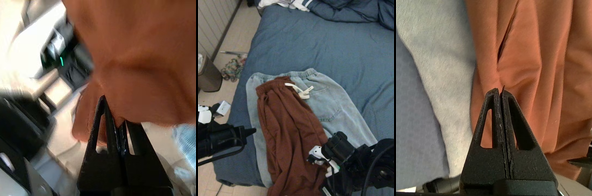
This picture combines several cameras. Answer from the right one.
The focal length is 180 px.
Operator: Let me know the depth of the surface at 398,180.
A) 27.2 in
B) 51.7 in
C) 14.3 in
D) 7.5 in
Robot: D)
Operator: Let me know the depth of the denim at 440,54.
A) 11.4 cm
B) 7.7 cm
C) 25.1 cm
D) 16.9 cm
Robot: D)
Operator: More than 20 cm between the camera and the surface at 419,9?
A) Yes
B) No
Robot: B)
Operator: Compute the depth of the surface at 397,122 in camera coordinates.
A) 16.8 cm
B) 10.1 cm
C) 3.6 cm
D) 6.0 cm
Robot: A)
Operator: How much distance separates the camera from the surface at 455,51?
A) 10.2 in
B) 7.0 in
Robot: B)
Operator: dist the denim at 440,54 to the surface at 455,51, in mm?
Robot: 17 mm
